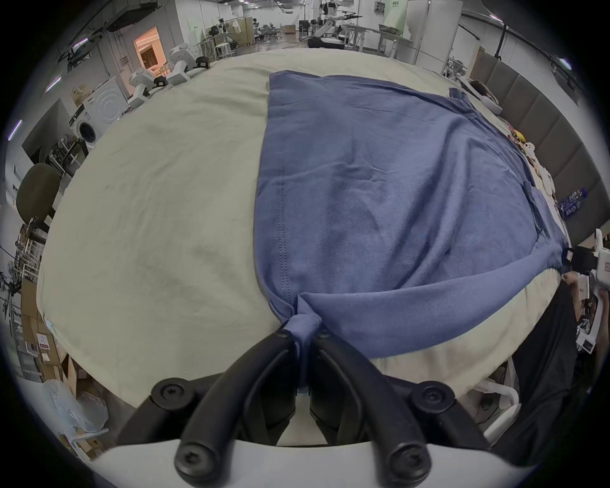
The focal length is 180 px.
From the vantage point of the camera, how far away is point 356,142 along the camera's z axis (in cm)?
16.1

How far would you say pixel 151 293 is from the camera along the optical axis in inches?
4.08

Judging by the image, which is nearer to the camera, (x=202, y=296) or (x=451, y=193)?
(x=202, y=296)

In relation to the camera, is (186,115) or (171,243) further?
(186,115)

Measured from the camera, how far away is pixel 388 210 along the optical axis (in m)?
0.13

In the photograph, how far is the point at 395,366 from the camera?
0.10m

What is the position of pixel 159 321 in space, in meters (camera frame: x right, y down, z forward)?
(-0.108, 0.057, 0.097)

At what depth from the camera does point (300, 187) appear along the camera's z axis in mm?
137

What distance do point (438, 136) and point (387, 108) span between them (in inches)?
3.41

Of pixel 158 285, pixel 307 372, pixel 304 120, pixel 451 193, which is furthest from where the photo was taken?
pixel 304 120

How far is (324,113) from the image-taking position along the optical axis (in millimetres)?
184

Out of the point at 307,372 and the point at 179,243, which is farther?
the point at 179,243

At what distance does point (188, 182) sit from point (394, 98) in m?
0.34

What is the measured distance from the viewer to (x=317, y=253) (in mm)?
117

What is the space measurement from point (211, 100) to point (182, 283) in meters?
0.32

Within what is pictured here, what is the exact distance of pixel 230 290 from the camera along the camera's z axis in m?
0.11

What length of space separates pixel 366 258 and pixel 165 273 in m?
0.15

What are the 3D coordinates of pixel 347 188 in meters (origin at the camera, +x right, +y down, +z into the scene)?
(0.035, -0.046, 0.139)

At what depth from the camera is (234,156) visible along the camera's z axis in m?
0.15

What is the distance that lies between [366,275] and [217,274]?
0.332 feet

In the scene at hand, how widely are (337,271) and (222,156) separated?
15.5 centimetres

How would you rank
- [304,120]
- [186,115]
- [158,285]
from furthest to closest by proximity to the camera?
[186,115] → [304,120] → [158,285]

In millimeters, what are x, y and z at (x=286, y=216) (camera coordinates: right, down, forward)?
(-13, -20, 128)
